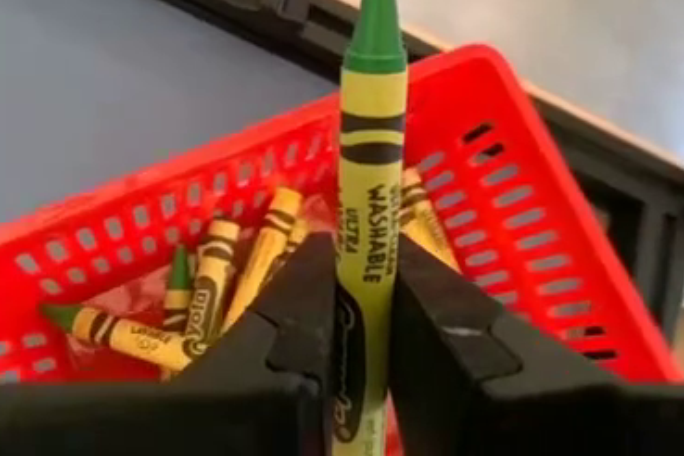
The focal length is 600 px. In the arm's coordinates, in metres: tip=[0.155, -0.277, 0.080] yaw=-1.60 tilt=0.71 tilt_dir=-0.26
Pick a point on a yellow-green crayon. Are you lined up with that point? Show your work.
Yellow-green crayon: pixel (373, 78)
Spot straight below the gripper: (279, 311)
Offset right in the image ≈ -0.008 m, after correcting for the viewing angle (in raw pixels, the point is right of the landing spot)
Offset up in the image ≈ 0.020 m
Image right, in the arm's axes = (cos(yaw), sin(yaw)) = (cos(-1.60), sin(-1.60)) = (-0.029, -1.000)
Image up, in the arm's axes = (-sin(yaw), cos(yaw)) = (1.000, -0.029)
Move = offset right × image right + offset up × image up = -0.008 × (-0.029, -1.000) + 0.020 × (1.000, -0.029) = (0.020, 0.007) m
Goal = tip + move = (0.155, -0.277) + (0.020, 0.007) = (0.175, -0.270) m
Length of the move = √(0.020² + 0.007²) = 0.021 m
Lined up (within 0.02 m)? 0.021 ≥ 0.02, so no
